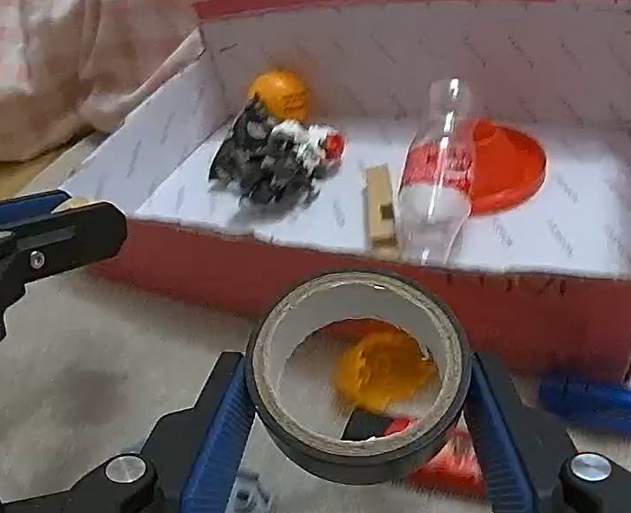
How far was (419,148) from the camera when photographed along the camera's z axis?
221 millimetres

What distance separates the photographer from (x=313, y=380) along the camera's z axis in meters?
0.20

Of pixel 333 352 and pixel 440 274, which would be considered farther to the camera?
pixel 333 352

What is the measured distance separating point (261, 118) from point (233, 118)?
0.10 metres

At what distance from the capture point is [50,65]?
0.40m

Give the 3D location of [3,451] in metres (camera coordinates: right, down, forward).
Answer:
(-0.143, 0.090, 0.207)

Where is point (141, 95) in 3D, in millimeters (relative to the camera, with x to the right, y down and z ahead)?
(-131, -118, 378)

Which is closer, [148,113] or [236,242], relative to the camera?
[236,242]

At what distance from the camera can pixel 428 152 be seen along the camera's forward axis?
217 millimetres

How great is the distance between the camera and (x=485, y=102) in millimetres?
291

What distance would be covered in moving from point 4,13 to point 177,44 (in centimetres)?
19.1

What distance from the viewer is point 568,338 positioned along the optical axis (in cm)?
15.8

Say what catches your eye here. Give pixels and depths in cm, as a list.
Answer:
- red lighter [455, 462]: 15.3 cm
- orange clip [381, 371]: 18.5 cm
- box [546, 314]: 15.4 cm
- blue clip [609, 406]: 15.0 cm

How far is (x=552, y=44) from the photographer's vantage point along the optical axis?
0.24 m

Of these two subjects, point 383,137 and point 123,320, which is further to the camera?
point 383,137

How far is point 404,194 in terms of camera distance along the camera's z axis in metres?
0.22

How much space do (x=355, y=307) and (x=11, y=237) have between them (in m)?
0.10

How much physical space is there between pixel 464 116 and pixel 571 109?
0.09m
